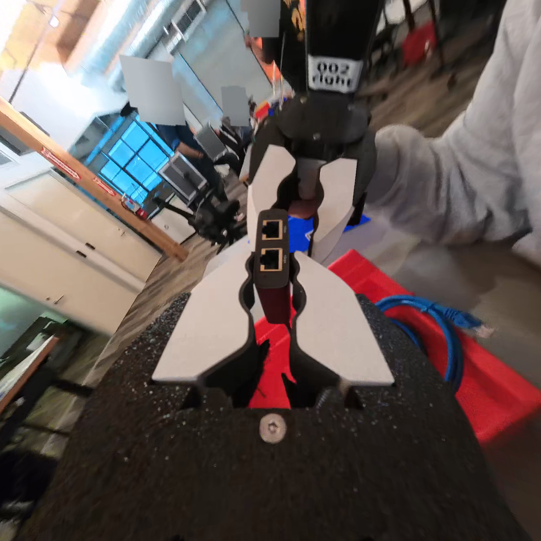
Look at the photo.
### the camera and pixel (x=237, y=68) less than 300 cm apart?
No.

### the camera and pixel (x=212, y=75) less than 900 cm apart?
Yes.

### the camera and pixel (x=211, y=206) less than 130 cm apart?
No.

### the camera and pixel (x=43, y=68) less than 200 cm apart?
No.

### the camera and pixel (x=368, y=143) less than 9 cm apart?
No.

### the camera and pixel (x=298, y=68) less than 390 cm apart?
Yes.

